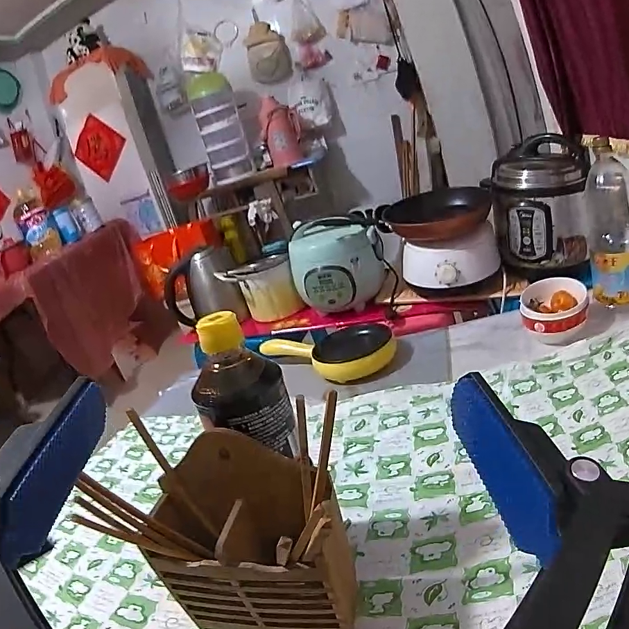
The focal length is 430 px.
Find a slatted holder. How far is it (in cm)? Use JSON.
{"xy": [245, 486], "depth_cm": 28.8}
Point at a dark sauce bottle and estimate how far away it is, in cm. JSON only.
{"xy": [237, 389], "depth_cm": 30.3}
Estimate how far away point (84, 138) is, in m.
2.419
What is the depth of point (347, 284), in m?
0.929
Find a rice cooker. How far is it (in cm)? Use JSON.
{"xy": [338, 267], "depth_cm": 92.5}
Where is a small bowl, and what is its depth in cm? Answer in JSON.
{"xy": [546, 326], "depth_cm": 54.9}
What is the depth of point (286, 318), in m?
1.062
